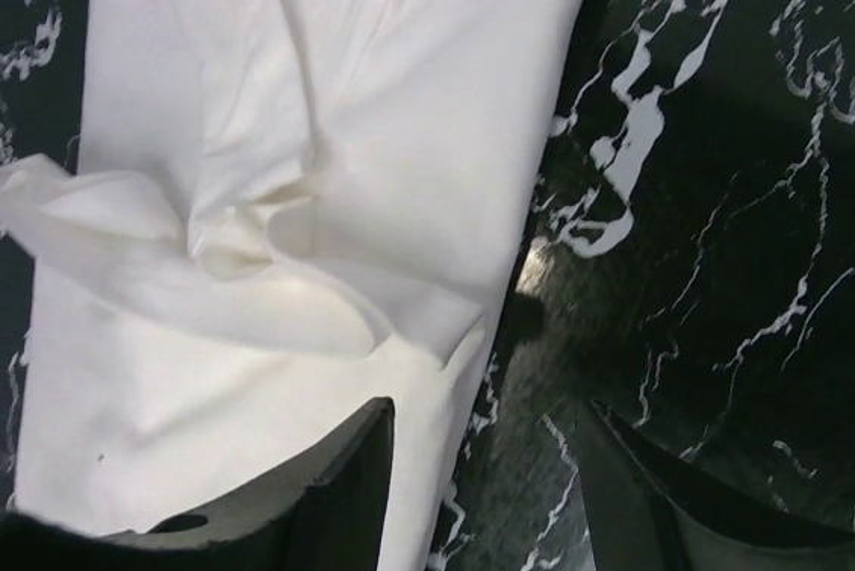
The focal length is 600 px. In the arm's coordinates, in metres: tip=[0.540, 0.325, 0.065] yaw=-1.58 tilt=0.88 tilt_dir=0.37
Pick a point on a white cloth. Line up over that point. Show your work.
White cloth: pixel (277, 247)
Spot straight below the gripper: (548, 382)
Gap right in the image ≈ -0.073 m
Gap up in the image ≈ 0.044 m
Image right, in the arm's axes = (cos(yaw), sin(yaw)) = (cos(-1.58), sin(-1.58)) = (-0.009, -1.000)
Image up, in the arm's axes = (-sin(yaw), cos(yaw)) = (1.000, -0.009)
Move = gap right × image right + gap up × image up = -0.073 × (-0.009, -1.000) + 0.044 × (1.000, -0.009) = (0.045, 0.073) m
Goal = tip + move = (0.540, 0.325) + (0.045, 0.073) = (0.585, 0.398) m
Distance to move = √(0.045² + 0.073²) = 0.086 m
Lined up before moving (within 0.02 m)? 0.086 ≥ 0.02, so no
